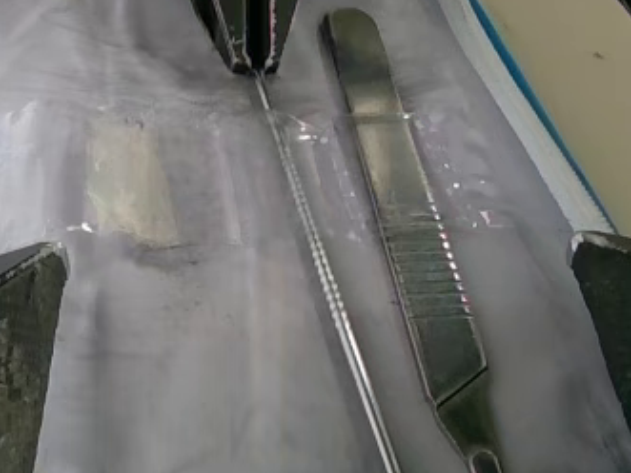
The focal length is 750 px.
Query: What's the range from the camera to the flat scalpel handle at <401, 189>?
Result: Maybe 12 centimetres.
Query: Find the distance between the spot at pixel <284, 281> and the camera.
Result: The depth is 11 centimetres.
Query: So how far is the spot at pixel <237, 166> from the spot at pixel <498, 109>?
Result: Straight line: 5 centimetres.
